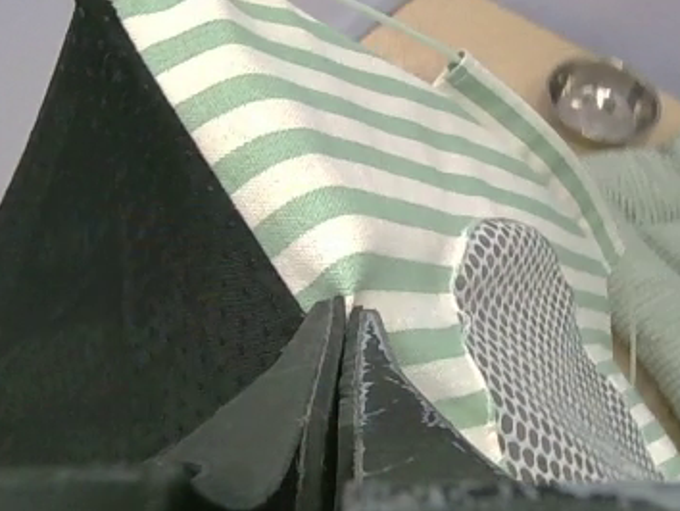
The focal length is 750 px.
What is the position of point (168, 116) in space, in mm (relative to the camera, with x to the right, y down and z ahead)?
(-42, -34, 183)

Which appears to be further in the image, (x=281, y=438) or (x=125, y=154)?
(x=125, y=154)

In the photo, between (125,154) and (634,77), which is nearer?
(125,154)

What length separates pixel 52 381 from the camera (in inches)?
7.90

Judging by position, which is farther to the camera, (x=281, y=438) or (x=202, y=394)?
(x=202, y=394)

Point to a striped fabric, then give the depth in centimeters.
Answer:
(337, 131), 19.0 centimeters

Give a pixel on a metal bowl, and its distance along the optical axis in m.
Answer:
(602,97), 0.770 m

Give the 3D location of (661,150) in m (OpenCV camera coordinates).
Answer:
(0.303, -0.098, 0.680)

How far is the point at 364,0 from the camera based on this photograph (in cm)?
85.5

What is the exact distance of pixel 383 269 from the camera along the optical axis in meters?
0.17

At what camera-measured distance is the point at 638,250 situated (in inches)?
24.47

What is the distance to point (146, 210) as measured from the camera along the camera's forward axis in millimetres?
186

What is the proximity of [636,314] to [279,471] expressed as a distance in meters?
0.57

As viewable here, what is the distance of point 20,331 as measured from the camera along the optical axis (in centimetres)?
20.6

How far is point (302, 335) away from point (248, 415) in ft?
0.11

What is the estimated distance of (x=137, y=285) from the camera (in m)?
0.19

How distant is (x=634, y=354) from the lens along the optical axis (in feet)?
1.95

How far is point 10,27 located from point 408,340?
1.486ft

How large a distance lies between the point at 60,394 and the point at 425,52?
691 mm
